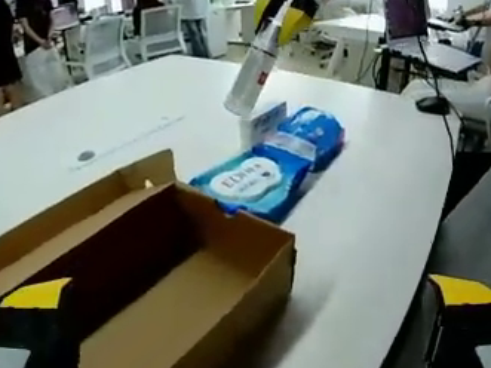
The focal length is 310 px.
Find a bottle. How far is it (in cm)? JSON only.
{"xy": [263, 52], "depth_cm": 34.6}
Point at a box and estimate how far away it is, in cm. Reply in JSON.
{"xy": [177, 278], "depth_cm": 32.1}
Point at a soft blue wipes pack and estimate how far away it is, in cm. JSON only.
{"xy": [260, 181], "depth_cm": 43.0}
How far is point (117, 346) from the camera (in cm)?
24.0
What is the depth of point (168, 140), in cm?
61.9
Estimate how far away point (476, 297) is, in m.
0.077
